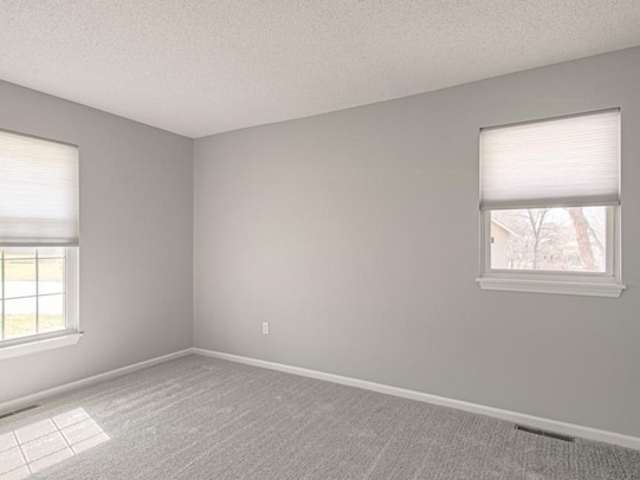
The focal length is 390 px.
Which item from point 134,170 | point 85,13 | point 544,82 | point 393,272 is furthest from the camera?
point 134,170

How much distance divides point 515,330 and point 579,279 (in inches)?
22.6

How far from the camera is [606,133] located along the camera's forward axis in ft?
8.63

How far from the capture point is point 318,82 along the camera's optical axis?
10.3ft

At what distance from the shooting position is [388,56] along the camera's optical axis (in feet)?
8.86

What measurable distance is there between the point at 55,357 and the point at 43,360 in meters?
0.09

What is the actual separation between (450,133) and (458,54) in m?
0.66

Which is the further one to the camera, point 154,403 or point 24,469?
point 154,403

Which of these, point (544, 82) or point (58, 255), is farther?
point (58, 255)

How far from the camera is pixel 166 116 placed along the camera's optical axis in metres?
3.99

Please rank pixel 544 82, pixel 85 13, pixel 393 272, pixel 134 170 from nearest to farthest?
pixel 85 13
pixel 544 82
pixel 393 272
pixel 134 170

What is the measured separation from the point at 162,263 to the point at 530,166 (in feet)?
12.3

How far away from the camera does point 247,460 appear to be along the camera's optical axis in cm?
240

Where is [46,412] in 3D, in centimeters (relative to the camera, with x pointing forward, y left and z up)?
(311, 214, -135)

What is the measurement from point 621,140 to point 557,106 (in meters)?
0.47

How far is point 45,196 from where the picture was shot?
3433mm

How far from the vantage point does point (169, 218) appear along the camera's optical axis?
4.50 metres

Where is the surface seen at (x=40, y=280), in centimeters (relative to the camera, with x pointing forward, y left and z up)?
(347, 243, -36)

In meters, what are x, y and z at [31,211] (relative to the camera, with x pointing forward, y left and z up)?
(3.35, 2.41, 0.24)

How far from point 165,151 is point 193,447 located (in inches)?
124

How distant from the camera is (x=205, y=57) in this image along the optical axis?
9.01 feet

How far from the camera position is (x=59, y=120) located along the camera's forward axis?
3.52m

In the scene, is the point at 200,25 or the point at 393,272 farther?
the point at 393,272
